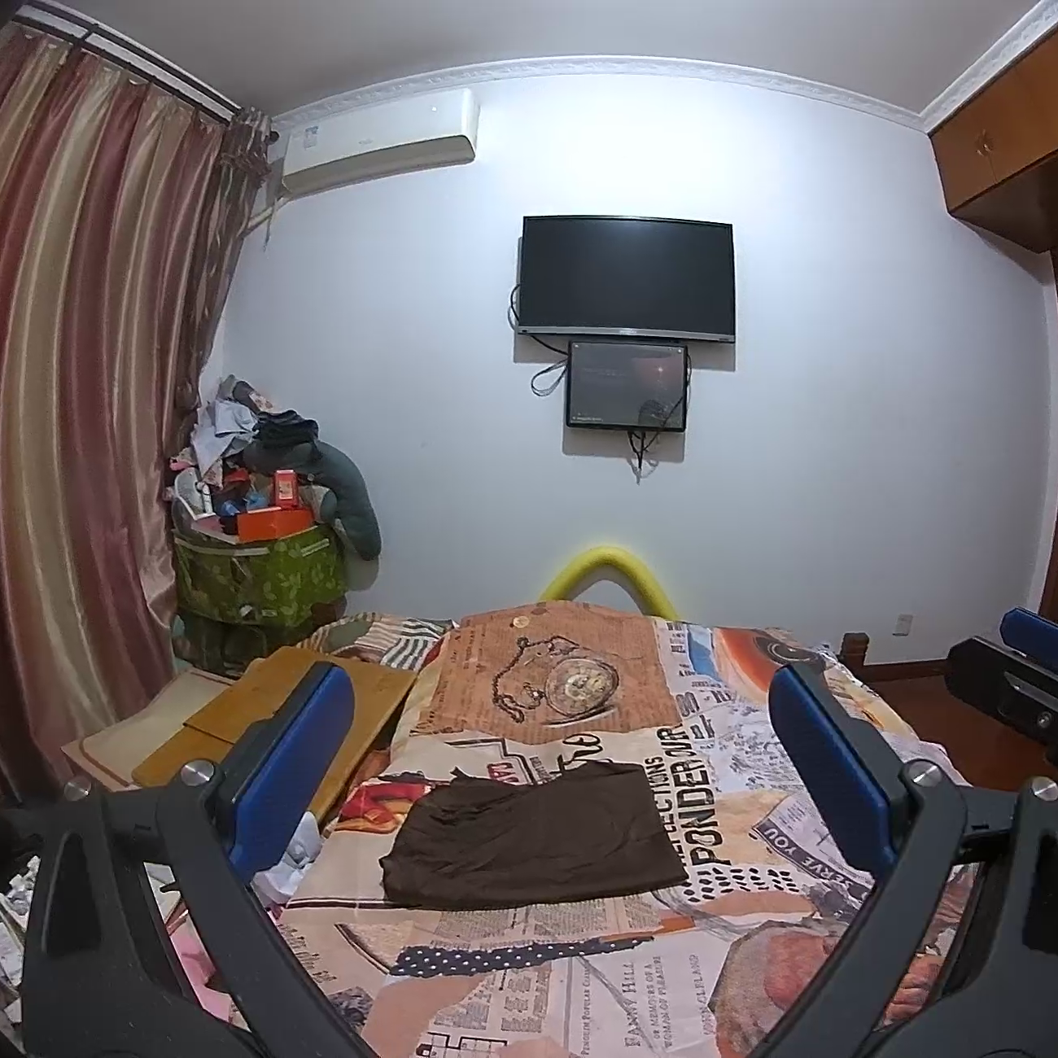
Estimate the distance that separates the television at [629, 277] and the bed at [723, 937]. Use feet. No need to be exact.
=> about 5 feet
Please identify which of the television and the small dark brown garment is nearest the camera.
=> the small dark brown garment
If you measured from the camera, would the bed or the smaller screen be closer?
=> the bed
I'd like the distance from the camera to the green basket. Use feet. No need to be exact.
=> about 4 feet
